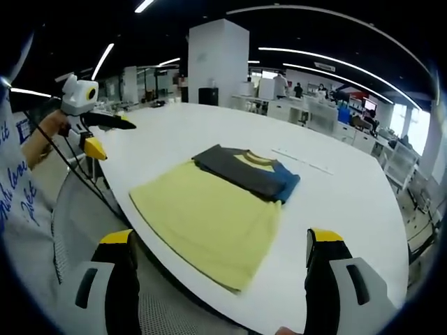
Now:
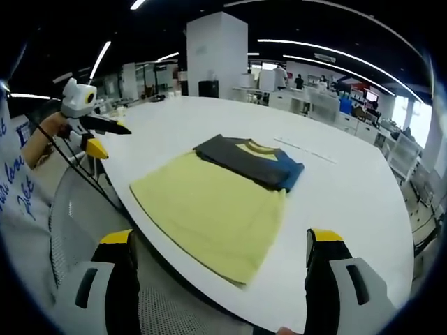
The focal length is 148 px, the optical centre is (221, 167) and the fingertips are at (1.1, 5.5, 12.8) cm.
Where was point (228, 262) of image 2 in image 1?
[224, 269]
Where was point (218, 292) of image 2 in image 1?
[214, 298]
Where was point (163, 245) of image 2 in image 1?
[162, 252]
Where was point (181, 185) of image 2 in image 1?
[180, 194]
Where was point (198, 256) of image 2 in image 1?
[196, 263]
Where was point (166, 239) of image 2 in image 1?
[165, 246]
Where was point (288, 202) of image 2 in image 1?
[283, 213]
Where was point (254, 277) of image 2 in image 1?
[249, 284]
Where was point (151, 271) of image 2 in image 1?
[150, 277]
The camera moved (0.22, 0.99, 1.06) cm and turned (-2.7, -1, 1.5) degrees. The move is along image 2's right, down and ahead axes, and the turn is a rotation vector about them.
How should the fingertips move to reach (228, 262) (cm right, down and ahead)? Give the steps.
Same point in image 1: (224, 269)
Lens distortion: too large to triangulate
Estimated depth ~ 20.8 cm
Right of the camera ~ 1.1 cm
Down from the camera ~ 15.6 cm
Offset = (right, down, depth) - fingertips = (1.1, 15.6, 20.8) - (1.1, 5.5, 12.8) = (0.0, 10.1, 8.0) cm
Between the fingers? no
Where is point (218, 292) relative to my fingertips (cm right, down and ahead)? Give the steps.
Same point in image 1: (214, 298)
Lens distortion: too large to triangulate
Estimated depth ~ 16.4 cm
Right of the camera ~ -0.4 cm
Down from the camera ~ 19.0 cm
Offset = (right, down, depth) - fingertips = (-0.4, 19.0, 16.4) - (1.1, 5.5, 12.8) = (-1.5, 13.5, 3.6) cm
Between the fingers? no
